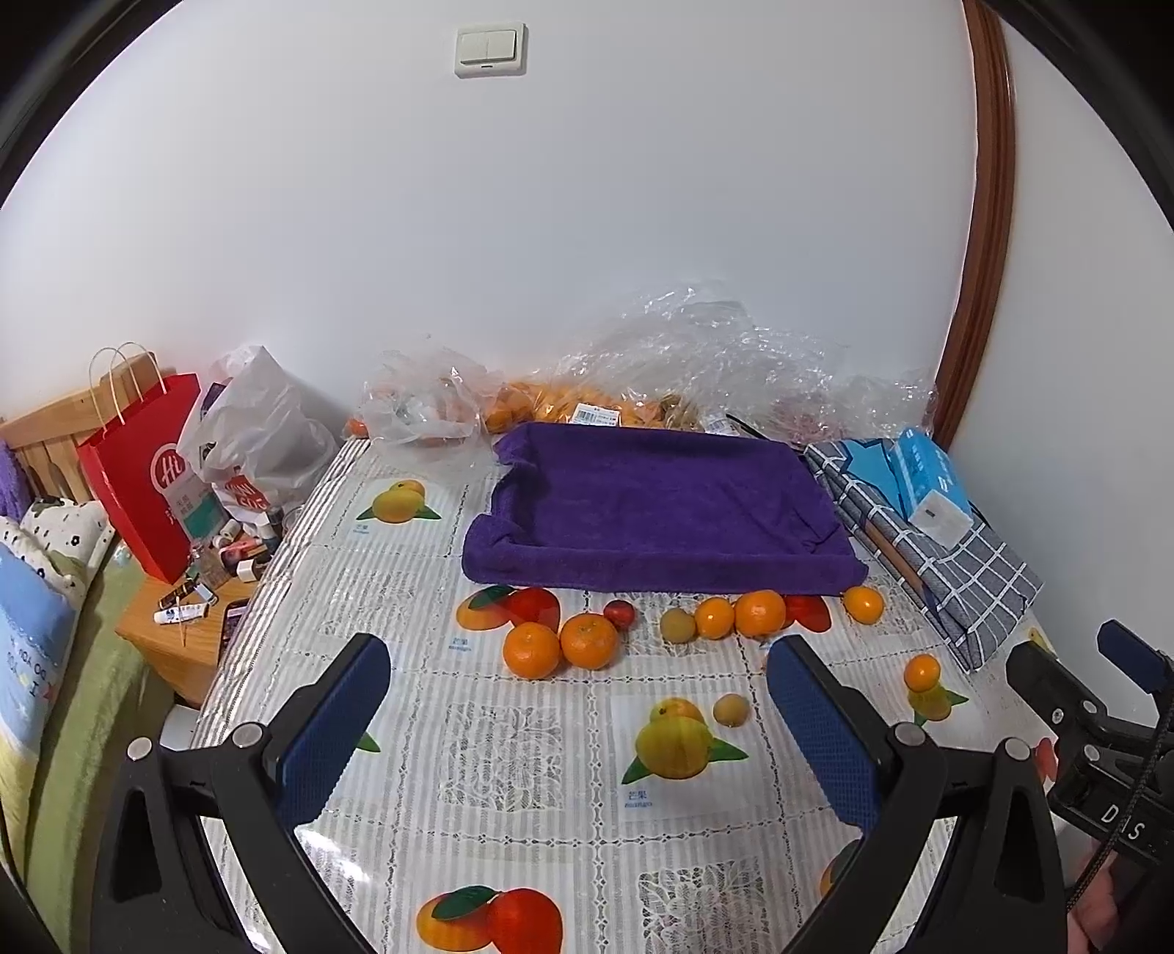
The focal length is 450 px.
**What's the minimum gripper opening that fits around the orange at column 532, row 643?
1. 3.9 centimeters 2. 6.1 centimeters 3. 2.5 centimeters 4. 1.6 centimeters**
1. 3.9 centimeters

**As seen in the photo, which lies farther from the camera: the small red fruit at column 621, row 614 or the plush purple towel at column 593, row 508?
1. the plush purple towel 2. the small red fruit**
1. the plush purple towel

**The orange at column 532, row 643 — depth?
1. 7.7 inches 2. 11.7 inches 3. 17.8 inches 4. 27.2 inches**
2. 11.7 inches

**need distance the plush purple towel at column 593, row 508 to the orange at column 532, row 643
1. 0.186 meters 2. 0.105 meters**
1. 0.186 meters

